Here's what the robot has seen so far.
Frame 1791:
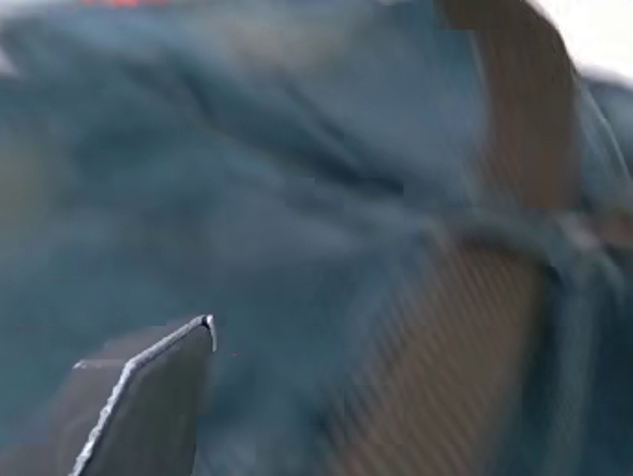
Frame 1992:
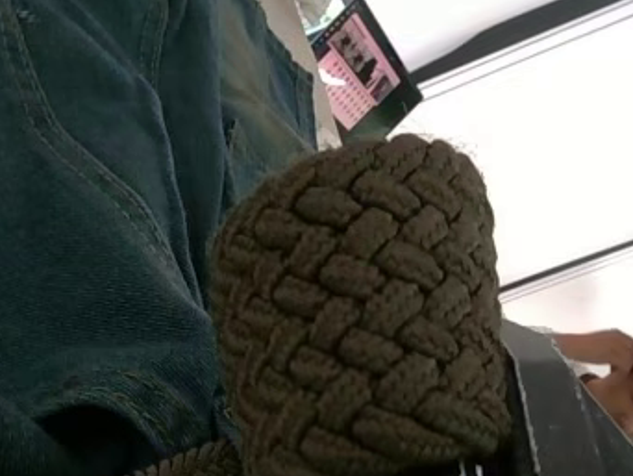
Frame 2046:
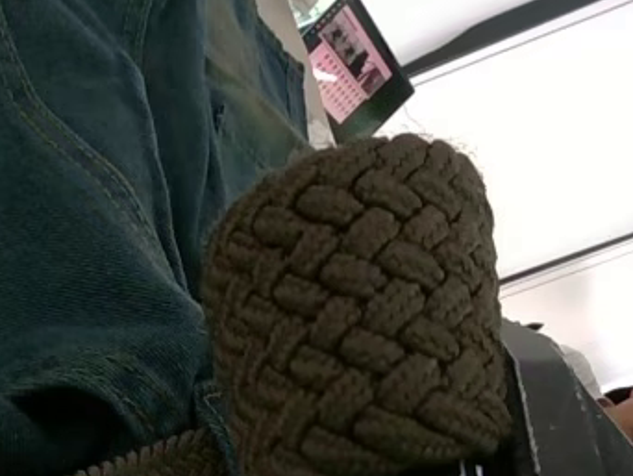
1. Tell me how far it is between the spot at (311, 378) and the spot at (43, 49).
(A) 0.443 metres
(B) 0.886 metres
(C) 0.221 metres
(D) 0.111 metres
C
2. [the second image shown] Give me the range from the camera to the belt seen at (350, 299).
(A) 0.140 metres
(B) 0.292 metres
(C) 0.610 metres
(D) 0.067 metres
D
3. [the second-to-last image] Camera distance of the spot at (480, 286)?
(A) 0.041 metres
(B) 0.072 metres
B
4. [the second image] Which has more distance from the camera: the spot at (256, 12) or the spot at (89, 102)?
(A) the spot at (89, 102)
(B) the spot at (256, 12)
B
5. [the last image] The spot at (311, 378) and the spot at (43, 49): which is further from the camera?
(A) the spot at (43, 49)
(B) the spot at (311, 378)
A
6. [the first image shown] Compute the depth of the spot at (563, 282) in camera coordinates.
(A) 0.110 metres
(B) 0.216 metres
B
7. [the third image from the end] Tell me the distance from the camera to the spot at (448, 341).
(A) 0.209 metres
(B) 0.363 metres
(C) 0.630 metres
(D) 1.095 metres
A
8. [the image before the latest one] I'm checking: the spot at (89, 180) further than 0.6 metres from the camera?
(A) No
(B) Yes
A
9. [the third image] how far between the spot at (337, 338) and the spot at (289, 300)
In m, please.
0.006 metres
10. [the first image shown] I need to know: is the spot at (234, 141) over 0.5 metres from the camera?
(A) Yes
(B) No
B
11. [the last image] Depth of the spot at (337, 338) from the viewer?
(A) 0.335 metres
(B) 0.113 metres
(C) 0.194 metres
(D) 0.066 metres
D
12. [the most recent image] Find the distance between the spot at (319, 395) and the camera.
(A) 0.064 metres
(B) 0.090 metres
A
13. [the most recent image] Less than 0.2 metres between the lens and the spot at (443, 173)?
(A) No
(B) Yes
B
